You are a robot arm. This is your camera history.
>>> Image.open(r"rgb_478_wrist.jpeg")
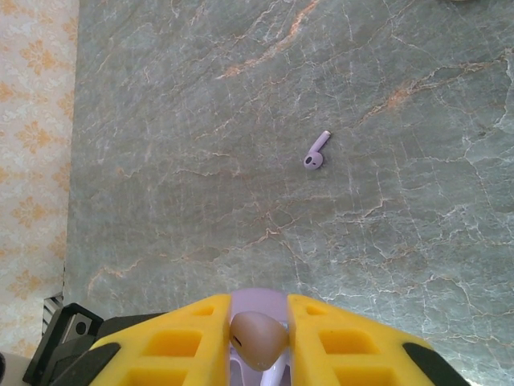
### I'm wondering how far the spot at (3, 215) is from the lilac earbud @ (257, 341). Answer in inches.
25.8

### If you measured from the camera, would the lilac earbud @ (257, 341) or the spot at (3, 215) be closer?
lilac earbud @ (257, 341)

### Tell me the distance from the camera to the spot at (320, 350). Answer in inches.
2.4

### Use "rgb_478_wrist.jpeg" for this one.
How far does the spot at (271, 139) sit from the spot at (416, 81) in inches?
4.9

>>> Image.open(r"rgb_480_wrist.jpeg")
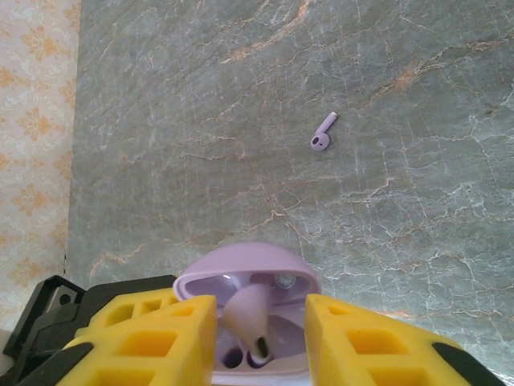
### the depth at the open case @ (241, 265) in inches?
3.8

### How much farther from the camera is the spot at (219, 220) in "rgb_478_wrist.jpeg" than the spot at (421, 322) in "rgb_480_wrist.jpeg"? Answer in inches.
4.4

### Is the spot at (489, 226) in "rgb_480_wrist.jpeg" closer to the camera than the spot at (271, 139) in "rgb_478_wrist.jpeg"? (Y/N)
Y

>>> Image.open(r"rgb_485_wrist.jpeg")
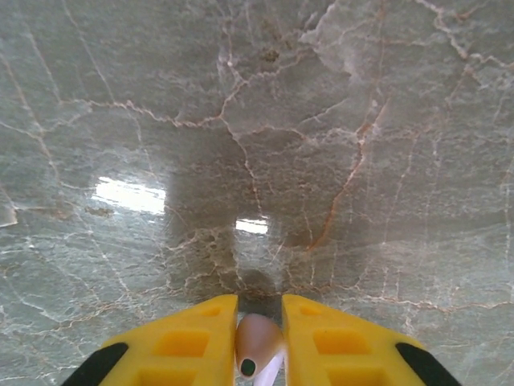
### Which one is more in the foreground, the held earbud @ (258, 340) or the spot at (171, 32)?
spot at (171, 32)

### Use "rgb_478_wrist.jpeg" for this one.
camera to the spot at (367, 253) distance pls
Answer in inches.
9.1

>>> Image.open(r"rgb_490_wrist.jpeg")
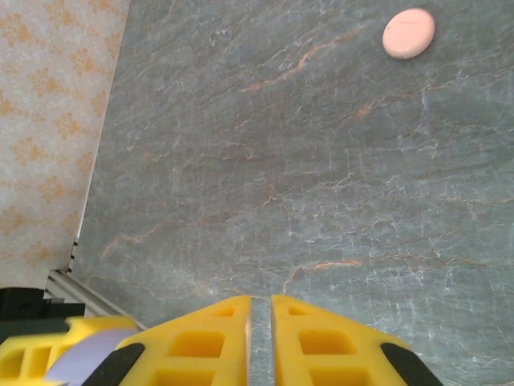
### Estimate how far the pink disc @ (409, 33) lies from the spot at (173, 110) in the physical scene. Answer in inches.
14.7

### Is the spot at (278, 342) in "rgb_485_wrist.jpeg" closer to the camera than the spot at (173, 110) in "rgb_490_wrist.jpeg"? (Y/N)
Y

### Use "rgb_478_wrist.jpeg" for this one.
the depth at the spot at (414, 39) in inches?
8.3

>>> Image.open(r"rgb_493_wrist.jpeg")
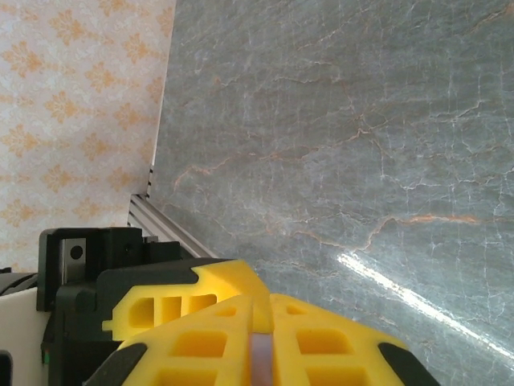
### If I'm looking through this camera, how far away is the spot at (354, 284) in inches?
13.3

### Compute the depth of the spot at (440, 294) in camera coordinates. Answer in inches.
10.9

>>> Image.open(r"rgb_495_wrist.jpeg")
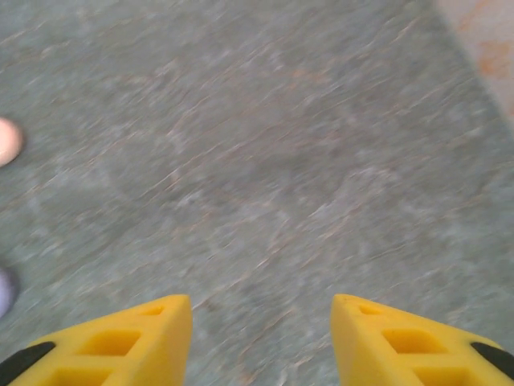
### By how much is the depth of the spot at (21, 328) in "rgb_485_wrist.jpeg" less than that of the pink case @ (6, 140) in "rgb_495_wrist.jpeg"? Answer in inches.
7.9

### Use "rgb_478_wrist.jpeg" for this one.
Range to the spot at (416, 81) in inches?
8.3

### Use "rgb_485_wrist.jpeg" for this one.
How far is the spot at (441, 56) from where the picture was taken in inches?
2.5

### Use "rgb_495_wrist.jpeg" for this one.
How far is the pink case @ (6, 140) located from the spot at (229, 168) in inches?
8.5

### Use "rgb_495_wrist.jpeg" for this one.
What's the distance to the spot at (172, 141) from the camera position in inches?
12.7

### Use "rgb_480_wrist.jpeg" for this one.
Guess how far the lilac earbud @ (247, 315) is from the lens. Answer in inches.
3.8

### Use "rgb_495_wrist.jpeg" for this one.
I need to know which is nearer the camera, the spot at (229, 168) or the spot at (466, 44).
spot at (229, 168)

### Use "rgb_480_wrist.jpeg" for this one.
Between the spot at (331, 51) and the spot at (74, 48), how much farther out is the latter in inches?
13.7

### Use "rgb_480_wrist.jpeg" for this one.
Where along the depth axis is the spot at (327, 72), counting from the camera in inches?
10.1

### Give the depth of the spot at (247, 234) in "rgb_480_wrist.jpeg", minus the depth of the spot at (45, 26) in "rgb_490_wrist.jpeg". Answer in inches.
-12.0

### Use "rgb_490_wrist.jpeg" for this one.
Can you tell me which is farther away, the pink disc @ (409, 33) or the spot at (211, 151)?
spot at (211, 151)

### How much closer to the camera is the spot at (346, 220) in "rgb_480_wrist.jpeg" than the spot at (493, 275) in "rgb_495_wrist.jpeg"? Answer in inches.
1.7

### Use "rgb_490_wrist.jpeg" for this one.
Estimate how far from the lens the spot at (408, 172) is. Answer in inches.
12.6

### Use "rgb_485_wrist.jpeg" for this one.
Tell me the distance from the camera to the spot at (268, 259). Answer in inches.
3.5

